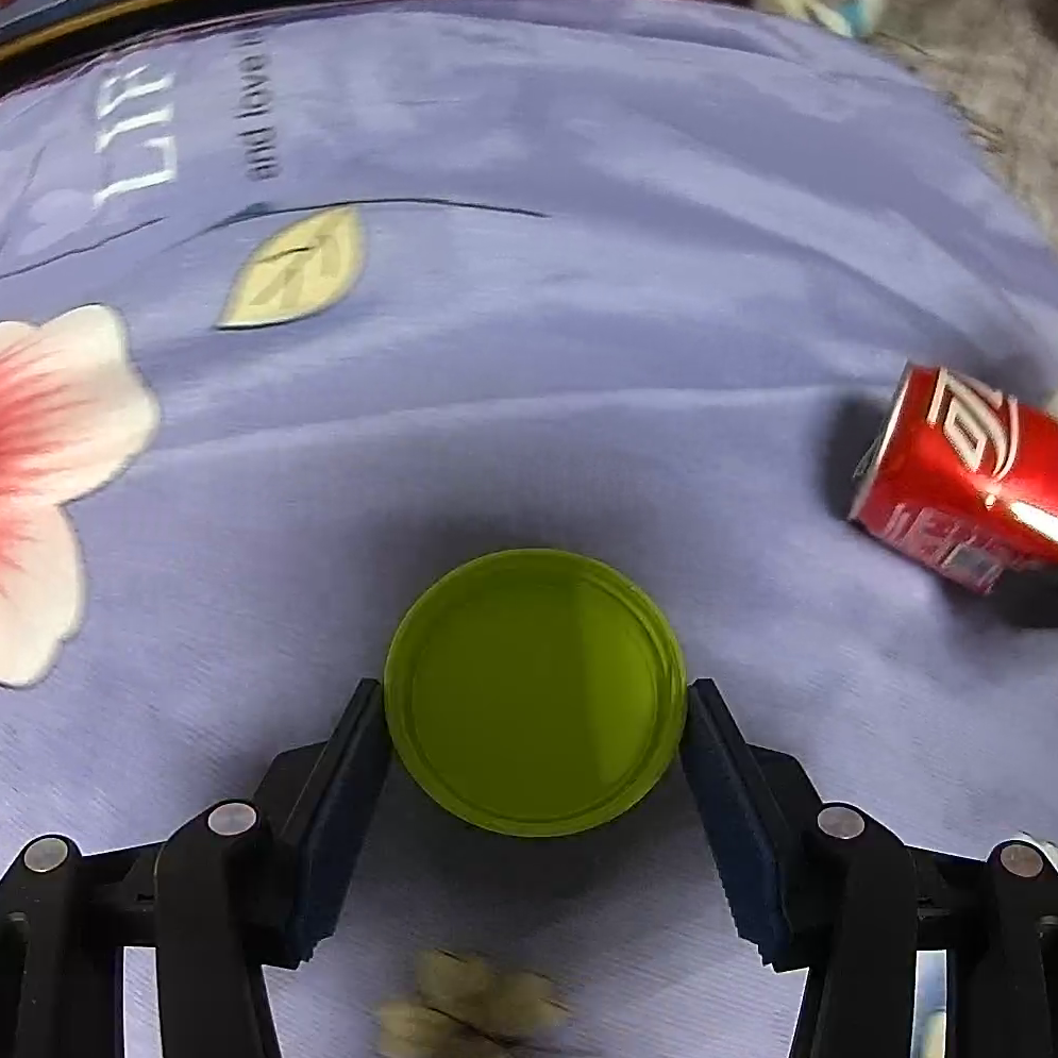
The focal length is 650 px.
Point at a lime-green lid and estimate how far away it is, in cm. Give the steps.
Position in the image: (536, 681)
Opposite edges: (385, 693), (684, 693)
Apparent size = 684 − 385 = 299 px
True size ≈ 5.6 cm
Depth = focal length × true size / apparent size = 650 × 5.6 / 299 = 12.2 cm
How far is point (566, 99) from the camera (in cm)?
24.9
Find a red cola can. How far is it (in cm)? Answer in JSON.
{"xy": [973, 484], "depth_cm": 15.0}
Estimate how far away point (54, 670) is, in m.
0.131
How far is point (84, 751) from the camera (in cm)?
12.4
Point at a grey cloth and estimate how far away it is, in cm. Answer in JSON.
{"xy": [659, 244], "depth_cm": 22.3}
